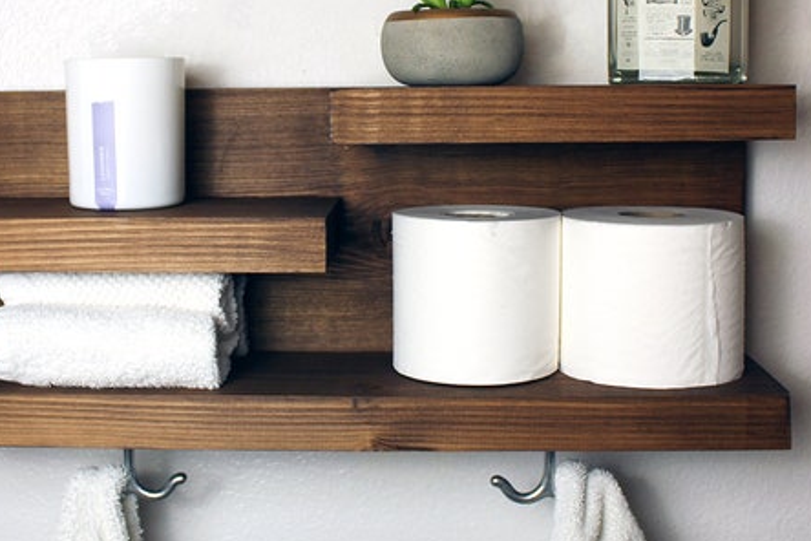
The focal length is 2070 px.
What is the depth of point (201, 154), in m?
1.395
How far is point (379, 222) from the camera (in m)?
1.394
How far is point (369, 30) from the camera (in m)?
1.392
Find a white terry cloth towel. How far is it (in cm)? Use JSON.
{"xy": [136, 293], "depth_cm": 131.3}
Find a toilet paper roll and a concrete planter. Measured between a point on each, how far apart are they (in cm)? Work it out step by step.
Toilet paper roll: pixel (653, 297), depth ≈ 126.7 cm
Concrete planter: pixel (452, 46), depth ≈ 129.1 cm
Gap in the image plane ≈ 19.8 cm
Depth gap = 129.1 − 126.7 = 2.4 cm
Distance = √(gap in the image plane² + depth gap²) = √(19.8² + 2.4²) = 19.9 cm
